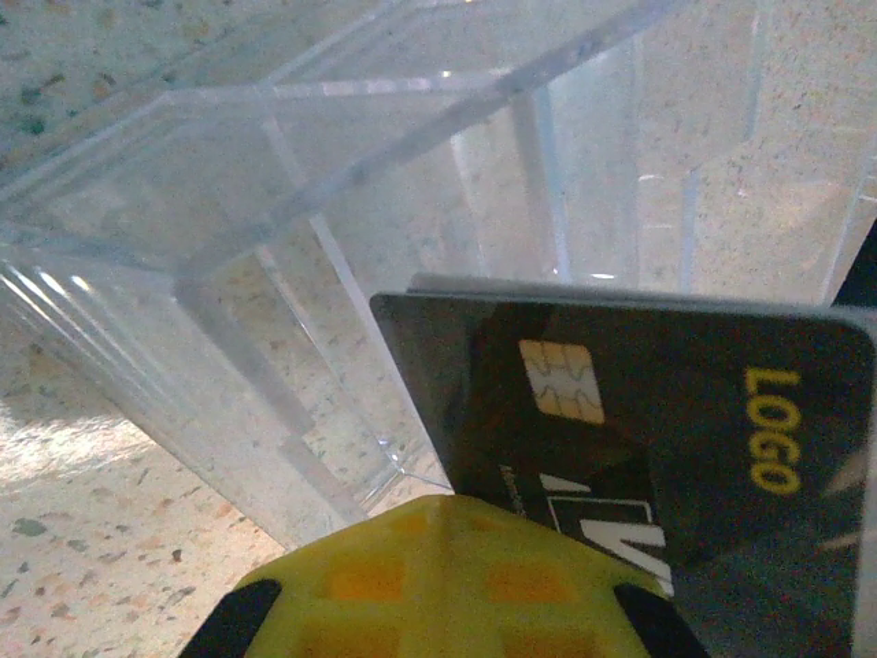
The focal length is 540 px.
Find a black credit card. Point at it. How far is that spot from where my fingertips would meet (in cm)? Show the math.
Where the fingertips would meet: at (445, 524), depth ≈ 9.3 cm
Black credit card: at (683, 435), depth ≈ 5.0 cm
Ahead = object depth − fingertip depth = 5.0 − 9.3 = -4.3 cm
Right of the fingertips ≈ 2.2 cm
Down from the fingertips ≈ -2.4 cm
Distance = √(ahead² + right² + down²) = √((-4.3)² + 2.2² + (-2.4)²) = 5.4 cm
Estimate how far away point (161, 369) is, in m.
0.088
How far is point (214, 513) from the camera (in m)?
0.111
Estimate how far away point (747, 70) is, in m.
0.178
